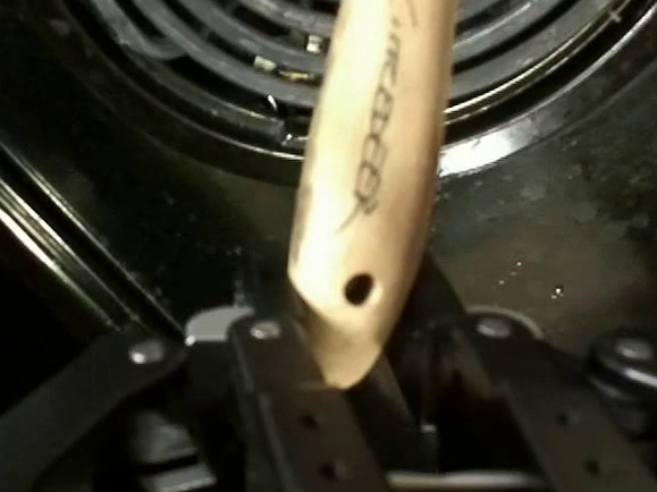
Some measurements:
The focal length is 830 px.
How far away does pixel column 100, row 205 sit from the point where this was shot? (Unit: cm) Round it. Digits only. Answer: 29
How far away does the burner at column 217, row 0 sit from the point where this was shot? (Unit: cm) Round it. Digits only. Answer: 25
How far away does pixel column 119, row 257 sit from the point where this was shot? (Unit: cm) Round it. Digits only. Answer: 31
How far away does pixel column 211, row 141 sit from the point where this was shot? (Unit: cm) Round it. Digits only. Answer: 28
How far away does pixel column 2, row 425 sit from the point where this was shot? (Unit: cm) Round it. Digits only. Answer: 10
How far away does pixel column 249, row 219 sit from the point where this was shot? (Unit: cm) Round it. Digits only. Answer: 30
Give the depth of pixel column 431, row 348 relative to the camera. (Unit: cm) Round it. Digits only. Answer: 15
